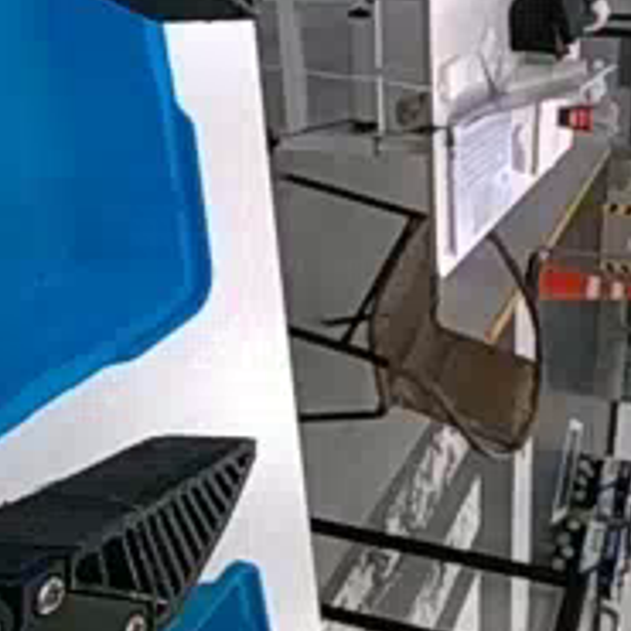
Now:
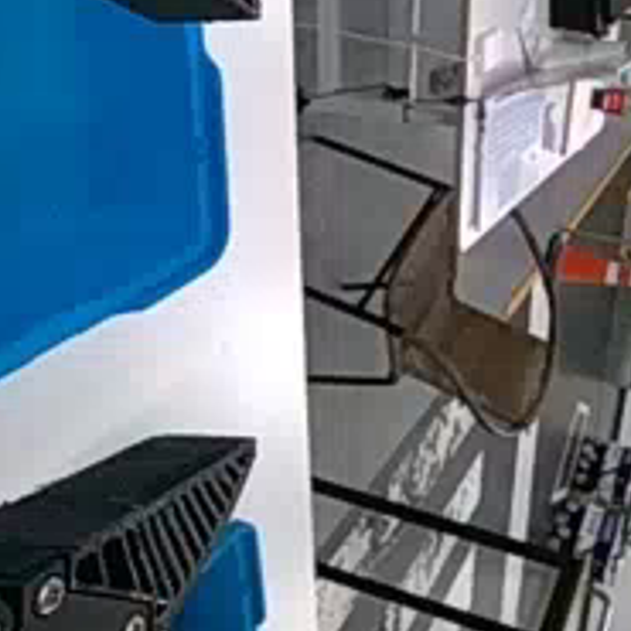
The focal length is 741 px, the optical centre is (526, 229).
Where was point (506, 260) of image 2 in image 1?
[487, 287]
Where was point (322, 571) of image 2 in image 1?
[326, 610]
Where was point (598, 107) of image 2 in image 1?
[565, 125]
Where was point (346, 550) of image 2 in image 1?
[348, 590]
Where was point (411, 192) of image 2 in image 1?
[386, 223]
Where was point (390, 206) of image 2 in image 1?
[367, 238]
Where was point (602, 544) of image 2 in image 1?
[606, 560]
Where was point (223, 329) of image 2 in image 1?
[211, 373]
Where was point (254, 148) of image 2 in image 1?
[229, 193]
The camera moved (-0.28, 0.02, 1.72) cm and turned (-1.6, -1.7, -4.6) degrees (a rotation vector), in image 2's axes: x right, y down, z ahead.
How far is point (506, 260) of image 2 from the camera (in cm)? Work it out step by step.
Match in image 1: (487, 287)
Lens distortion: small
With the camera's turn undone = (487, 287) rotated by (1.6, 1.7, 4.6) degrees = (505, 264)
Disparity in y = 264 - 260 = 4 px, too small to triangulate
Depth ≈ 450.7 cm
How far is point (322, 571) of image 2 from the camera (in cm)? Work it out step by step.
Match in image 1: (326, 610)
Lens distortion: small
With the camera's turn undone = (326, 610) rotated by (1.6, 1.7, 4.6) degrees = (324, 565)
Disparity in y = 565 - 571 = -6 px, too small to triangulate
Depth ≈ 217.6 cm
